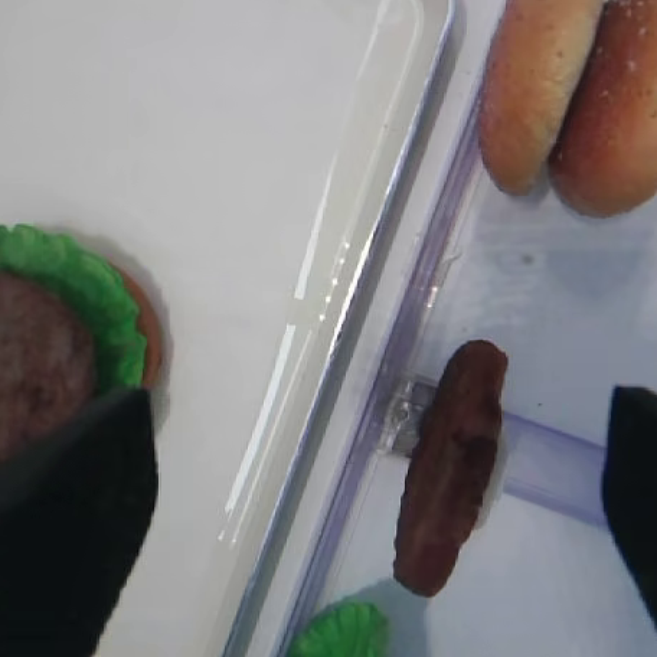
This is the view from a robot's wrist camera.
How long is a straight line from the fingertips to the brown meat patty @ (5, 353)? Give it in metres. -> Approx. 0.201 meters.
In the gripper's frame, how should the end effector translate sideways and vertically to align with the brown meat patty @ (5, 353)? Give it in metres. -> Left: 0.140 meters; down: 0.052 meters.
